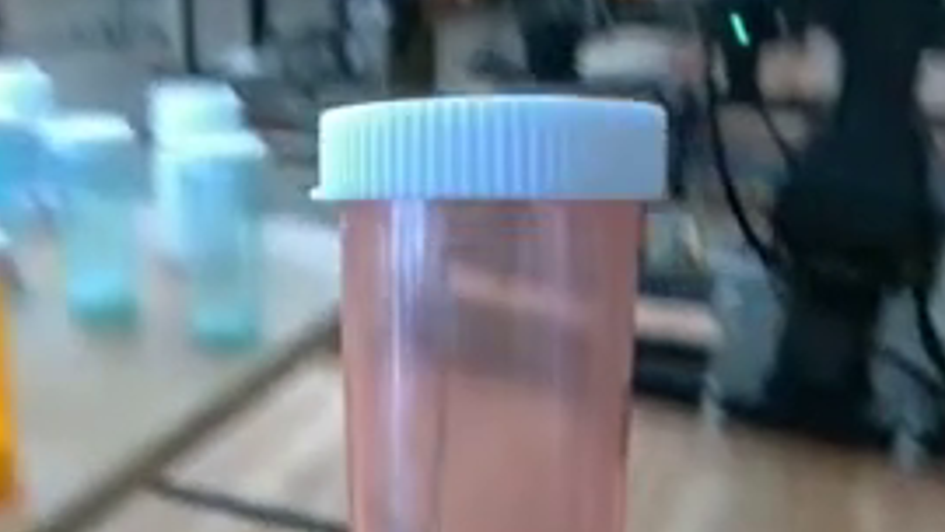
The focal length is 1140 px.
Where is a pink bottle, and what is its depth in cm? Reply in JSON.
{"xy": [488, 183], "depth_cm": 8.0}
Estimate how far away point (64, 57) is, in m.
5.444
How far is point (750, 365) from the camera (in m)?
0.676
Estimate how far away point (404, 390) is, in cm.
8.6
